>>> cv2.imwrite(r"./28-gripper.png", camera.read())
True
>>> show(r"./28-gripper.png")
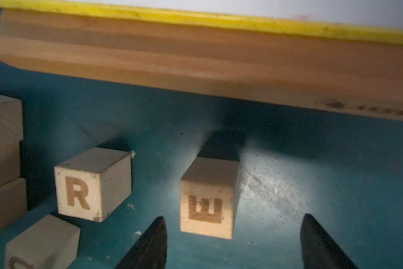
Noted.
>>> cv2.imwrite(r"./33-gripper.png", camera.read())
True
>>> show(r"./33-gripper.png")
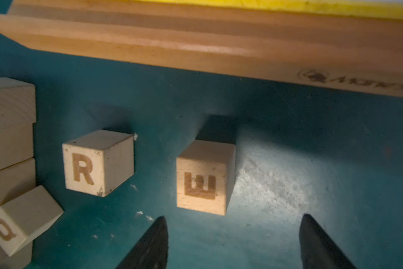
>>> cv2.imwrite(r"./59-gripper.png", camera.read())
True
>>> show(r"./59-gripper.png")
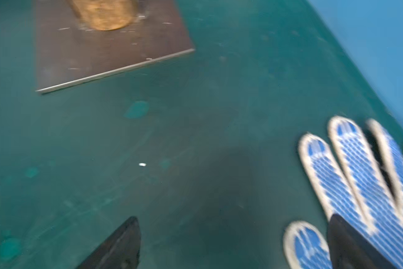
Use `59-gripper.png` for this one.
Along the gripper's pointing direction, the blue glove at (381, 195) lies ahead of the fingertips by 7cm.
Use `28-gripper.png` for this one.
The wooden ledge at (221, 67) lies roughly 7cm from the fingertips.
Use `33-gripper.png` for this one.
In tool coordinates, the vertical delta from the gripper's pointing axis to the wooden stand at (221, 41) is 8cm up.
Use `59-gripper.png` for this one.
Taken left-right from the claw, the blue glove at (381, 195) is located 13cm right.
